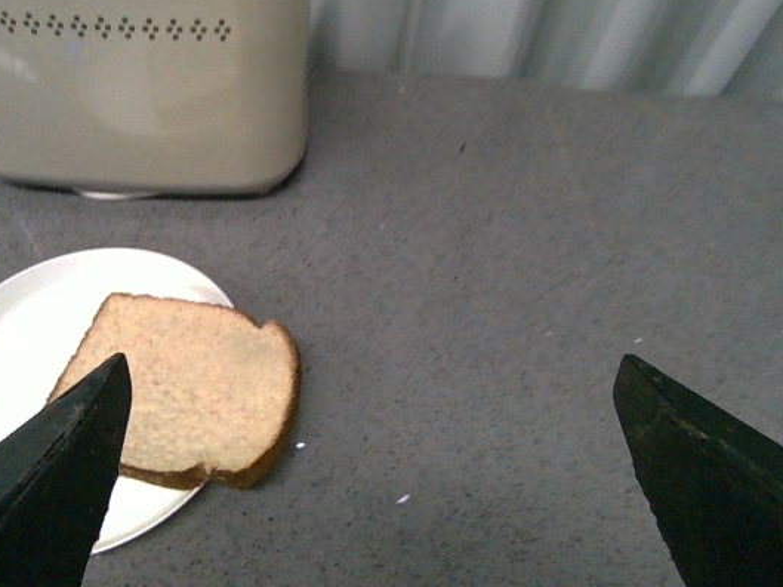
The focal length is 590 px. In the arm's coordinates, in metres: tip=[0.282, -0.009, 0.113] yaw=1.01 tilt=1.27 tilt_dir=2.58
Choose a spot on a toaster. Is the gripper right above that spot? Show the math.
Toaster: at (107, 83)
Spot straight below the gripper: below the image
Gap right in the image ≈ -0.135 m
Gap up in the image ≈ 0.261 m
Image right, in the arm's axes = (cos(yaw), sin(yaw)) = (cos(1.01), sin(1.01)) = (0.532, 0.847)
Image up, in the arm's axes = (-sin(yaw), cos(yaw)) = (-0.847, 0.532)
Move = gap right * image right + gap up * image up = -0.135 * (0.532, 0.847) + 0.261 * (-0.847, 0.532) = (-0.293, 0.025) m
Goal = tip + move = (0.282, -0.009) + (-0.293, 0.025) = (-0.011, 0.016) m
Length of the move = sqrt((-0.293)^2 + 0.025^2) = 0.294 m
Lined up (within 0.02 m)? 0.294 >= 0.02, so no
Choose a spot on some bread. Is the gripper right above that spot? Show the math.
Bread: at (187, 387)
Spot straight below the gripper: below the image
Gap right in the image ≈ -0.076 m
Gap up in the image ≈ 0.104 m
Image right, in the arm's axes = (cos(yaw), sin(yaw)) = (cos(1.01), sin(1.01)) = (0.532, 0.847)
Image up, in the arm's axes = (-sin(yaw), cos(yaw)) = (-0.847, 0.532)
Move = gap right * image right + gap up * image up = -0.076 * (0.532, 0.847) + 0.104 * (-0.847, 0.532) = (-0.129, -0.009) m
Goal = tip + move = (0.282, -0.009) + (-0.129, -0.009) = (0.153, -0.018) m
Length of the move = sqrt((-0.129)^2 + (-0.009)^2) = 0.129 m
Lined up (within 0.02 m)? 0.129 >= 0.02, so no
